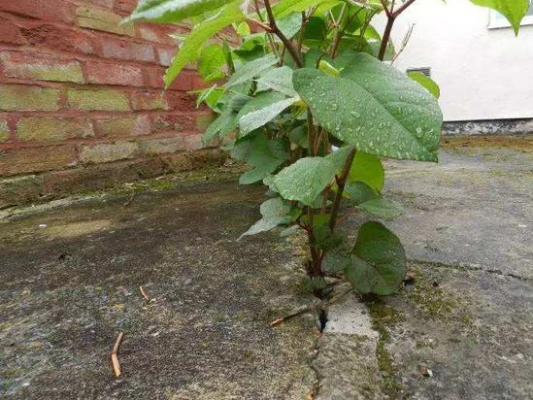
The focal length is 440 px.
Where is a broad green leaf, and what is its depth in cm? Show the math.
Location: (373, 108)
Edges: (293, 73), (439, 137)
Size in the image = √((439 - 293)² + (137 - 73)²) = 159 px
Real size ≈ 13.0 cm
Distance from the camera = focal length · real size / size in the image = 440 · 13.0 / 159 = 36.0 cm
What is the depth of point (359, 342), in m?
0.469
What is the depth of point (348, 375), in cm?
42.2
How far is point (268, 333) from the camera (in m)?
0.488
